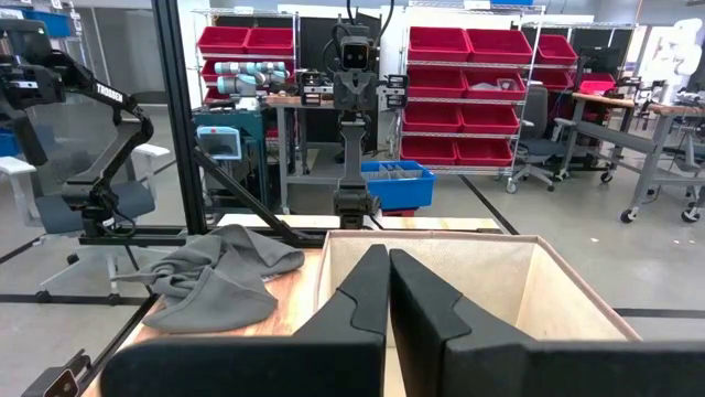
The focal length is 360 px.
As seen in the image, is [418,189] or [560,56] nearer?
[418,189]

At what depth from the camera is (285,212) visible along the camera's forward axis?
2845mm

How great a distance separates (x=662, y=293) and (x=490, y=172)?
5.494 ft

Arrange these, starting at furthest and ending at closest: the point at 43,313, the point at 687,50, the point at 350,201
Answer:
the point at 687,50
the point at 43,313
the point at 350,201

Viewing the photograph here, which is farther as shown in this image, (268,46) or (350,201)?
(268,46)

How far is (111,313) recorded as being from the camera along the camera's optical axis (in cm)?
183.1

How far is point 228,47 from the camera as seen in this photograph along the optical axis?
10.489 ft

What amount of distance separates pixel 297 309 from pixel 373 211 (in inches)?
11.97

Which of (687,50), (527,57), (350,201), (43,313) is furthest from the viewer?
(527,57)

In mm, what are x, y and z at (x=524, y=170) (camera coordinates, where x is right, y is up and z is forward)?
(1712, 305, 3535)

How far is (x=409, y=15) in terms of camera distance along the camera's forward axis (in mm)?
3025

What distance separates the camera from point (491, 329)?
0.061m

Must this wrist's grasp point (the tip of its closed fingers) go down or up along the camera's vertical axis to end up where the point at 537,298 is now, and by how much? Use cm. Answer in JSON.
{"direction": "down", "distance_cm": 10.5}

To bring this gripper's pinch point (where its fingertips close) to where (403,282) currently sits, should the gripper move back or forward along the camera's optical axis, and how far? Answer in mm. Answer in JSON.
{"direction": "back", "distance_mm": 27}

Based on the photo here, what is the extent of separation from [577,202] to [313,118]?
103.03 inches

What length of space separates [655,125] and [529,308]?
3.176 metres

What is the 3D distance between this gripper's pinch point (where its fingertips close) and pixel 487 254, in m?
0.388

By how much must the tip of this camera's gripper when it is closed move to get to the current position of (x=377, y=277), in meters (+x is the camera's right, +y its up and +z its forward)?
(-0.005, 0.001, -0.027)

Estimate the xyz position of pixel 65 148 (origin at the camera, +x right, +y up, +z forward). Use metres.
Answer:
(-1.497, 0.275, 1.844)

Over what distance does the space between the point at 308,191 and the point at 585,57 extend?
9.882 ft

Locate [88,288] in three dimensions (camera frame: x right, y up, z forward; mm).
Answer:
(-1519, -502, 2035)

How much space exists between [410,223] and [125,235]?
71.4cm

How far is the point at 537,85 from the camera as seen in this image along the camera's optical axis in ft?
11.030

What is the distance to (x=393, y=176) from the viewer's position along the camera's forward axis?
8.202 feet

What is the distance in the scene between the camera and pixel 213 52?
315.6 cm

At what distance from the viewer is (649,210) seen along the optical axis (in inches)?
125.57

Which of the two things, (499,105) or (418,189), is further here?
(499,105)
